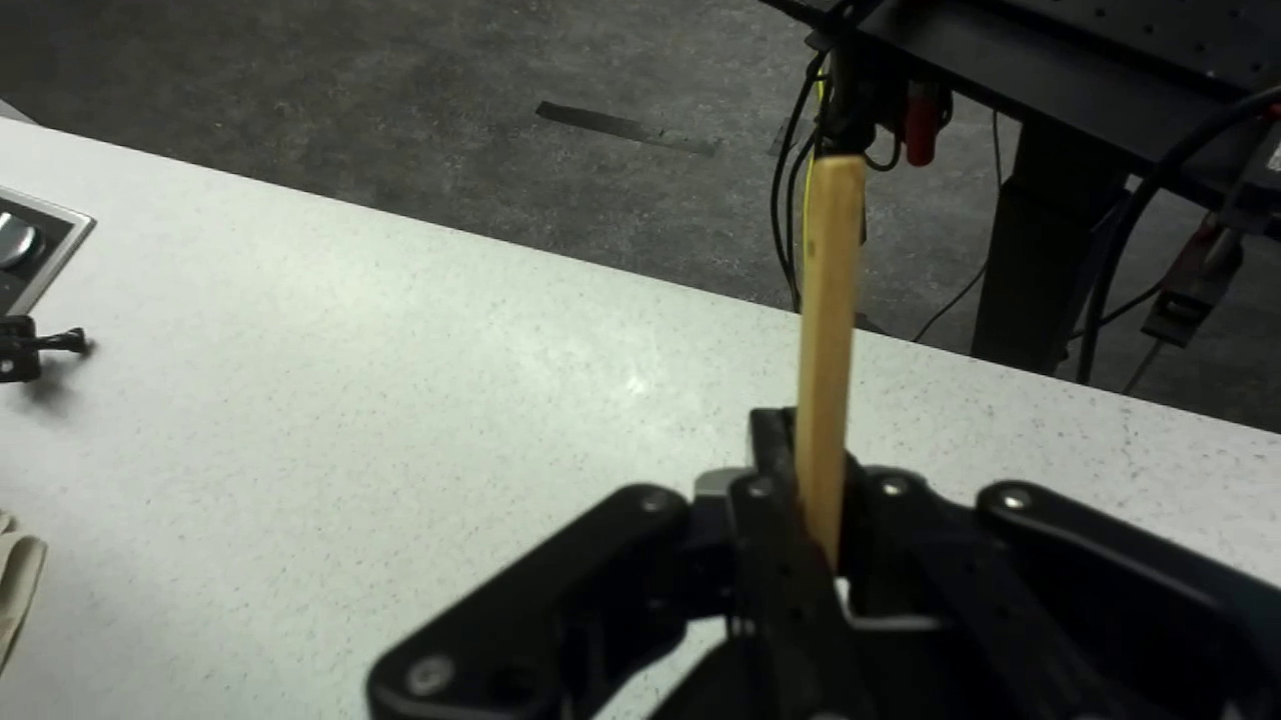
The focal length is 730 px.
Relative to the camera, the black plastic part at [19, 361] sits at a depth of 47.0 centimetres.
